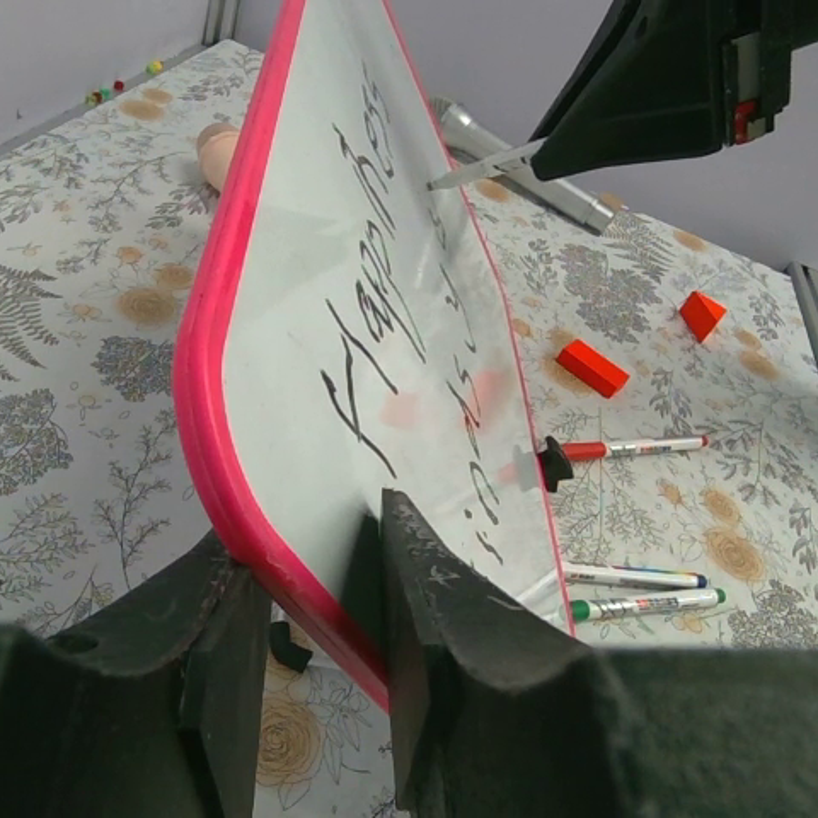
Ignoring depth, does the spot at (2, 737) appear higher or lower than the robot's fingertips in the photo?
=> lower
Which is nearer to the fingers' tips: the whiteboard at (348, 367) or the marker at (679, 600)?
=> the whiteboard
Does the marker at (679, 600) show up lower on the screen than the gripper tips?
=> yes
